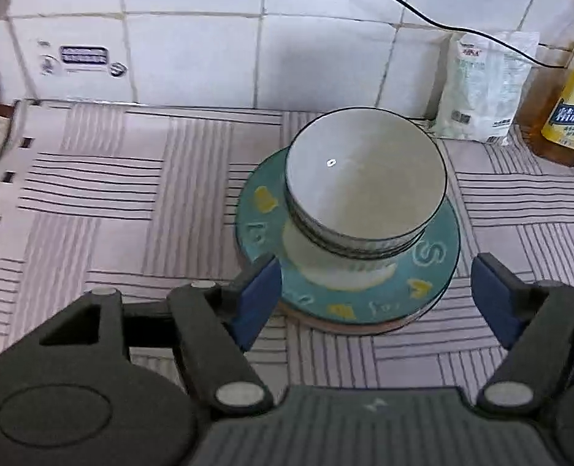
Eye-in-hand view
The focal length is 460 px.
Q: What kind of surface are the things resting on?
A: They are on a pale surface with dark wood-grain lines.
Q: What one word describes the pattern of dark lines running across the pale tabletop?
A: woodgrain
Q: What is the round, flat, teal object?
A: a plate
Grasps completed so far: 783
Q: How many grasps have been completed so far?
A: 783 grasps
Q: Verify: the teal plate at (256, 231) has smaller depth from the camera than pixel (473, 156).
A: Yes.
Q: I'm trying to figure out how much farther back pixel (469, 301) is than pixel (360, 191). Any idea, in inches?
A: 2.3
